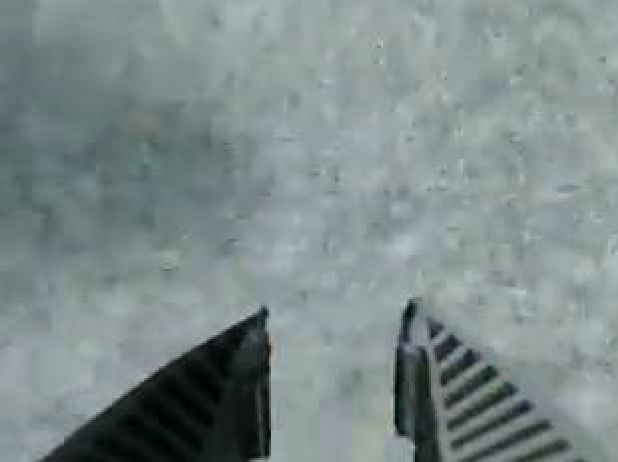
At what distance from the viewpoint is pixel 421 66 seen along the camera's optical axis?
16.0 cm

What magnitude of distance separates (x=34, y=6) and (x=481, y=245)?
0.308ft

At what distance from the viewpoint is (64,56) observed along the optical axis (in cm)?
16.8

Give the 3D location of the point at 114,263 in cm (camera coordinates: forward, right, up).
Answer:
(17.5, -3.8, -0.6)

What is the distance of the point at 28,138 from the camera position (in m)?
0.17

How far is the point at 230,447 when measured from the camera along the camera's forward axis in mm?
115

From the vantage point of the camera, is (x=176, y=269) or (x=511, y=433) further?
(x=176, y=269)

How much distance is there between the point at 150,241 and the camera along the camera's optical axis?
173 millimetres

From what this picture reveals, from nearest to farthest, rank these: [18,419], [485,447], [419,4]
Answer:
[485,447], [419,4], [18,419]

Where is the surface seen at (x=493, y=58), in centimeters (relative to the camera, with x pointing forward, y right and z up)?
(15.8, 3.3, 3.0)

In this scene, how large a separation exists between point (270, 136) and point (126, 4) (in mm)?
36

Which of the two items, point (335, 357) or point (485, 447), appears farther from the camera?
point (335, 357)

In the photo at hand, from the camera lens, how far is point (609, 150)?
0.520 feet

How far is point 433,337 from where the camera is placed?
0.12 meters

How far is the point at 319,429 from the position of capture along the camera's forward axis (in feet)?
0.58

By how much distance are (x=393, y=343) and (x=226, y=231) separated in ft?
0.12

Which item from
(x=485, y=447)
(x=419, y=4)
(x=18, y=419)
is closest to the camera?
(x=485, y=447)

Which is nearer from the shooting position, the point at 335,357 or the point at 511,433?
the point at 511,433

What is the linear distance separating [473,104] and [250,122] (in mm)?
41

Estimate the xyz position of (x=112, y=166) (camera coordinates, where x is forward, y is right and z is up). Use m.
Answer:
(0.171, -0.037, 0.012)

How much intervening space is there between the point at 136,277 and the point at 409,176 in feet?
0.18

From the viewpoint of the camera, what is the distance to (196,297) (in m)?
0.17

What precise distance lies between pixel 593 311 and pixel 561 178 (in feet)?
0.08
